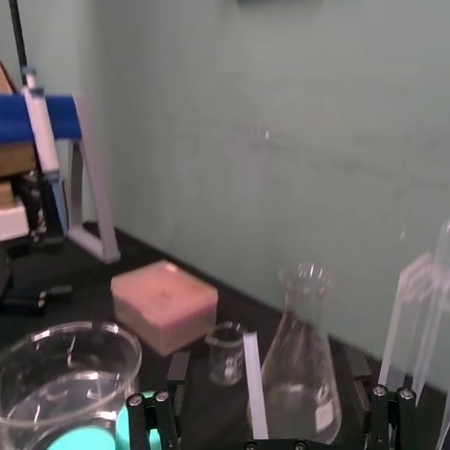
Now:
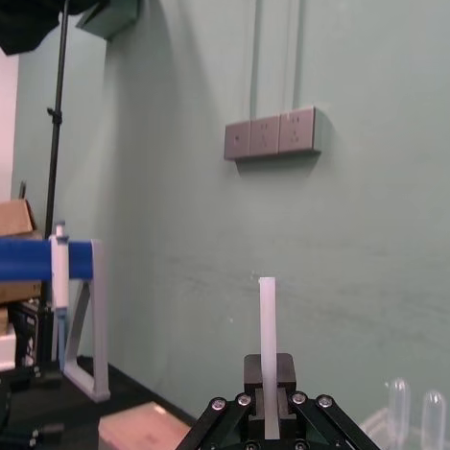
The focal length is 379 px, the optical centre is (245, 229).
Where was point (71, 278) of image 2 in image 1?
[57, 138]
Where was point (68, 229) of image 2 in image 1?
[53, 93]
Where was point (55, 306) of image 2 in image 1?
[45, 170]
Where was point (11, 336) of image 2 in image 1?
[20, 208]
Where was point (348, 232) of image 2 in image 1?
[370, 69]
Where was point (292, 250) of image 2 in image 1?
[303, 97]
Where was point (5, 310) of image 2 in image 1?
[8, 184]
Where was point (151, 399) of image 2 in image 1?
[162, 258]
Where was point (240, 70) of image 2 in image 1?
out of view
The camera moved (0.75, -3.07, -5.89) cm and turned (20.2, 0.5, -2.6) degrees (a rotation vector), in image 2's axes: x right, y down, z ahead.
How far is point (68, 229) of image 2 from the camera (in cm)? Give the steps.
In image 1: (53, 93)
Lens distortion: small
Corrected for the turn = (53, 93) rotated by (-20.2, -0.5, 2.6) degrees = (64, 224)
Shift in y = 224 - 229 = -5 px, too small to triangulate
Depth by eye ≈ 170.7 cm
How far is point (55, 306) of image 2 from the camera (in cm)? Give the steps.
In image 1: (45, 170)
Lens distortion: small
Corrected for the turn = (45, 170) rotated by (-20.2, -0.5, 2.6) degrees = (40, 296)
Shift in x = 40 - 55 = -15 px
Pixels from centre = 40 - 245 = -205 px
Depth = (focal length × move right - pixels from centre × move ahead) / shift = (379 × 0.75 - (-205) × (-5.89)) / (-15) = (284.25 - 1207.45) / (-15) = -923.2 / (-15) = 61.5 cm
